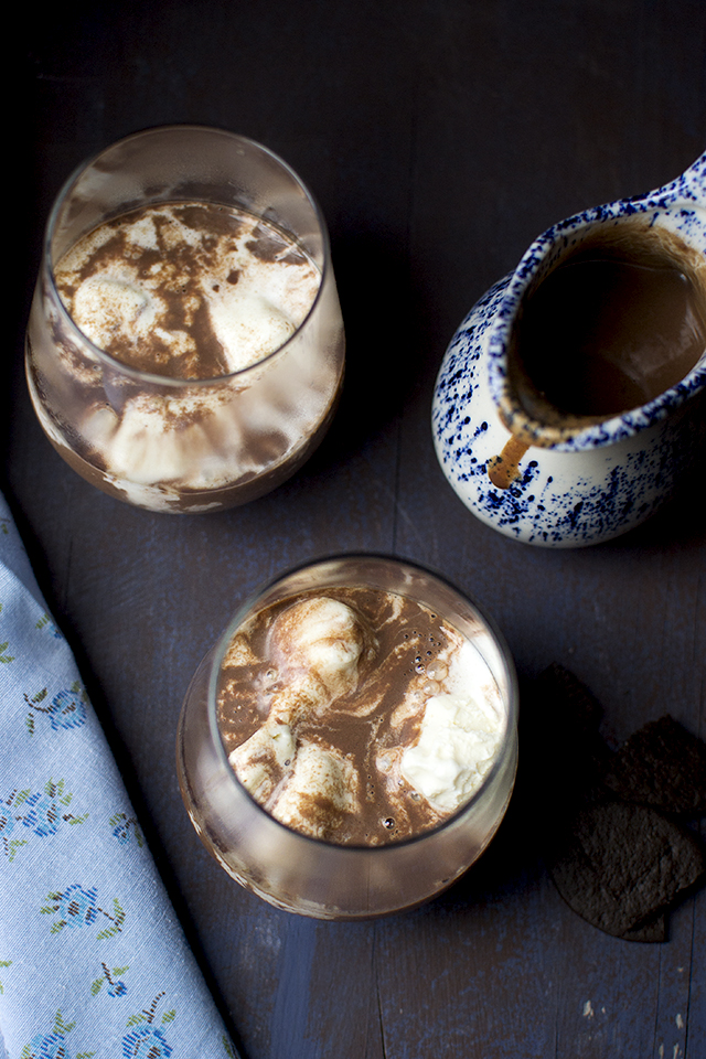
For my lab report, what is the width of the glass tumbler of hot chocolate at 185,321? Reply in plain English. To fit around the glass tumbler of hot chocolate at 185,321, the fingers should spread 8.1 cm.
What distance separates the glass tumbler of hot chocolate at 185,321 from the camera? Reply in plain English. In this image, the depth of the glass tumbler of hot chocolate at 185,321 is roughly 38.4 cm.
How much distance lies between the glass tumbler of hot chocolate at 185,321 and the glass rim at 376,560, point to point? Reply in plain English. The real-world distance between the glass tumbler of hot chocolate at 185,321 and the glass rim at 376,560 is approximately 8.1 cm.
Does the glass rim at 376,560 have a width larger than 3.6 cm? yep
